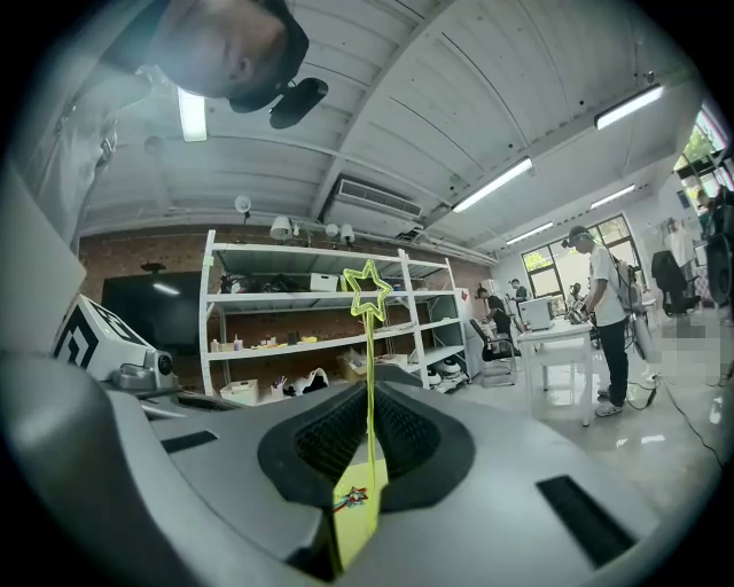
Prompt: Please tell me the depth of the point at (474, 243) as seen from the camera. Tell me briefly.
Response: Looks like 4.26 m.

Prompt: Which is nearest the camera out of the point at (523, 368) and the point at (328, 227)? Tell me briefly.
Response: Should be the point at (328, 227).

Prompt: How far is the point at (474, 243) from the point at (414, 227)? Answer in a sentence.
Response: They're about 2.48 m apart.

Prompt: Is the point at (414, 227) more distant from the camera than 4.6 m?
Response: Nope.

